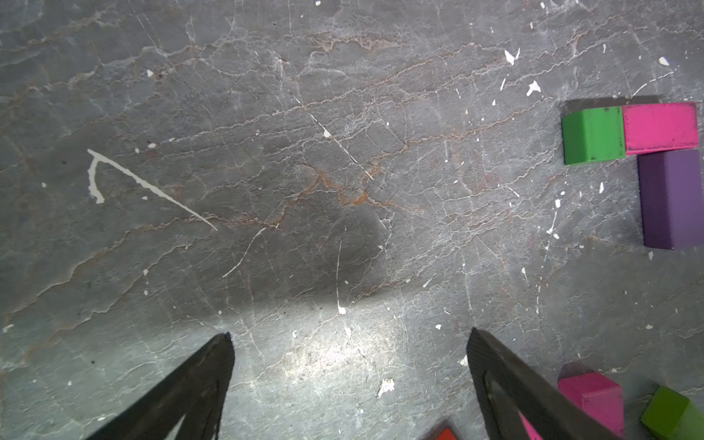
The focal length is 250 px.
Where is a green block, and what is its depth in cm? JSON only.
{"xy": [592, 127], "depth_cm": 15.1}
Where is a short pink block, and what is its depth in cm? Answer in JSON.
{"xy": [592, 391], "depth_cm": 15.1}
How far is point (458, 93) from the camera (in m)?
0.153
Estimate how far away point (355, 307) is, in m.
0.142
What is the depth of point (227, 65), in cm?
13.2
